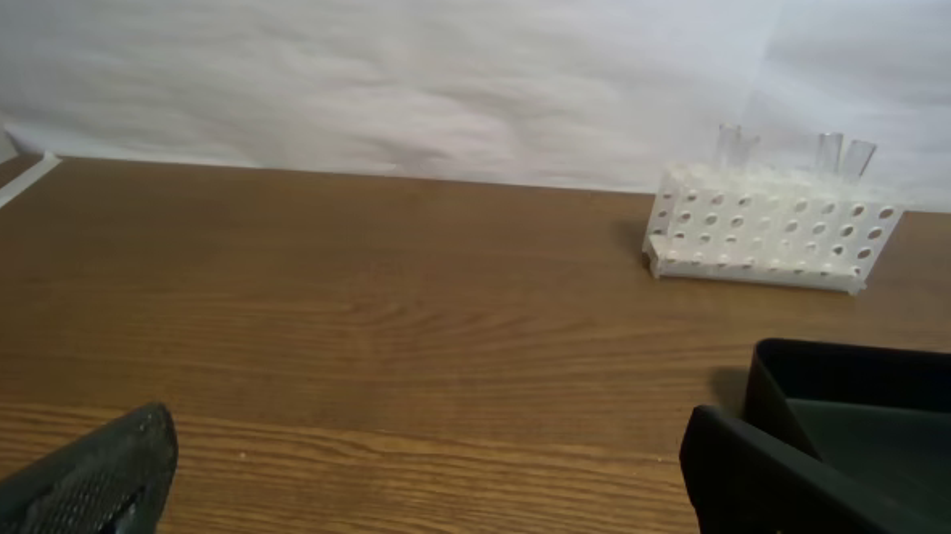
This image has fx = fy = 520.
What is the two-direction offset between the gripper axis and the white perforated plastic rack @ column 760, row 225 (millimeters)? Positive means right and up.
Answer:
271, -104
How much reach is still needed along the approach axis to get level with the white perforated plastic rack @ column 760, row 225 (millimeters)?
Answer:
334
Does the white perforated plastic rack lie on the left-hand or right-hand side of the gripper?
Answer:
right
